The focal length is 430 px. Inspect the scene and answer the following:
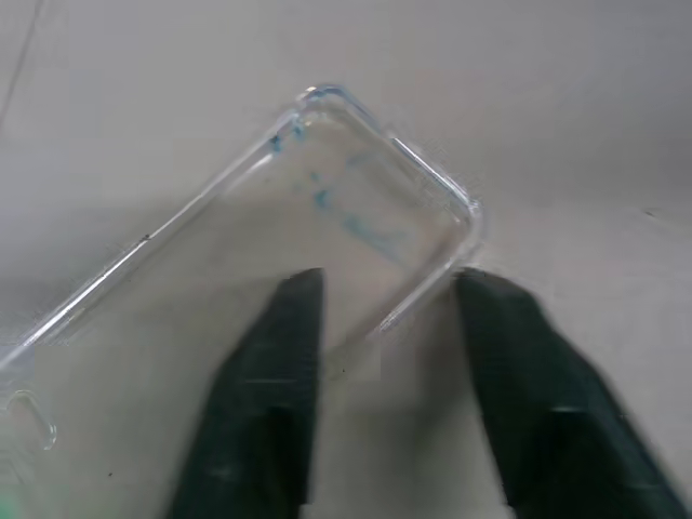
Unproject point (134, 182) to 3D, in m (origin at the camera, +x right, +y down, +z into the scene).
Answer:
(-0.058, -0.022, 0.116)

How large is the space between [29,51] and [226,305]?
0.113 m

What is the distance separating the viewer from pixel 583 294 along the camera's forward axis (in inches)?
3.91

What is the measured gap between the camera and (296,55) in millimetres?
123

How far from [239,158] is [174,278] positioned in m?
0.037

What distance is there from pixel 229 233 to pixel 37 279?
0.171 ft

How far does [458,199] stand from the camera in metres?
0.108

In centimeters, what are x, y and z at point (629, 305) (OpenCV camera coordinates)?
(6.6, 1.0, 9.8)

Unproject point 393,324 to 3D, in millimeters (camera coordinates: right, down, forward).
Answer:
(11, 15, 101)

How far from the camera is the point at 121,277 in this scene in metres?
0.110

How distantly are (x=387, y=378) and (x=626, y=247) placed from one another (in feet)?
0.217

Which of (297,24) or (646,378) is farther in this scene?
(297,24)

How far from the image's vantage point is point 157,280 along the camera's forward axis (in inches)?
4.31

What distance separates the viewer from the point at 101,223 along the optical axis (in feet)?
0.373

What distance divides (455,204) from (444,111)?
0.027 m

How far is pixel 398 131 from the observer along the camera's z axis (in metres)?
0.114

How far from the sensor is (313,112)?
118 millimetres

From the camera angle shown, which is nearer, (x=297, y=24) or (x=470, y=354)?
(x=470, y=354)

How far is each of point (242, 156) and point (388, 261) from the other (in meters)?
0.050

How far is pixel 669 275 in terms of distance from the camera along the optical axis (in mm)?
100
